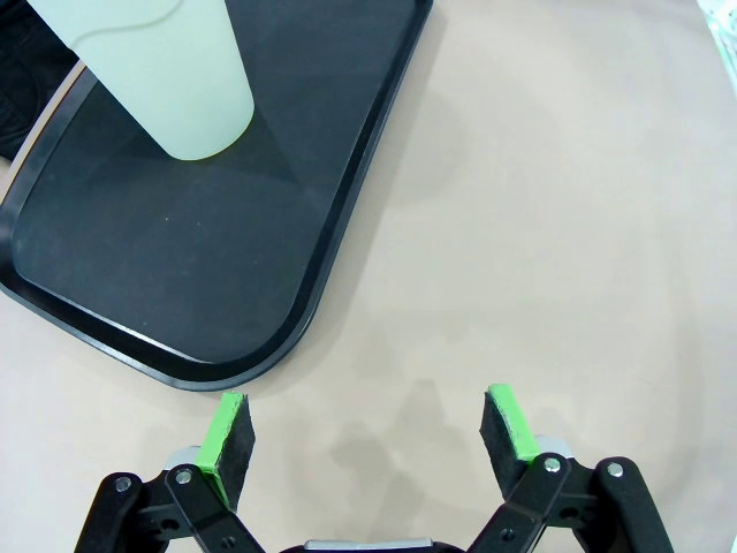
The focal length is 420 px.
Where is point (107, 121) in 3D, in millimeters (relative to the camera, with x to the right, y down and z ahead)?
(-191, -119, 248)

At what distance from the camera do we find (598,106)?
0.233 metres

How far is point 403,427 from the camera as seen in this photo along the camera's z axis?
18.3cm

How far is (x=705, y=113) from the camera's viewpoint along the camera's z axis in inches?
9.15

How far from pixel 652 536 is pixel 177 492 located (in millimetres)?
109

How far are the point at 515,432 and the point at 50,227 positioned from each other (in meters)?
0.296

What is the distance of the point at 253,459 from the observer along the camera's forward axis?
0.182m

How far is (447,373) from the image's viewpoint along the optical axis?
189 mm

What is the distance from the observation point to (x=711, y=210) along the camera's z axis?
208 millimetres

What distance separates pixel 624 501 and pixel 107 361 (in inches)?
9.47

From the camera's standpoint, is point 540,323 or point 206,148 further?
point 206,148

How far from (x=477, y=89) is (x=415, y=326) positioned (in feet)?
0.515

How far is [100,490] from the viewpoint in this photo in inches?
3.20

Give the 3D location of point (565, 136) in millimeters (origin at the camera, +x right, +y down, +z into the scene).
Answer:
(122, -91, 226)

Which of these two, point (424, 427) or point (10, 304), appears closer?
point (424, 427)

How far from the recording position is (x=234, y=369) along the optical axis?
188 millimetres

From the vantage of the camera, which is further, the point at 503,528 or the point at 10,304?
the point at 10,304

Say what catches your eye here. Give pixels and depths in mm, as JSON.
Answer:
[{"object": "tumbler", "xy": [156, 69], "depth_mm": 154}]
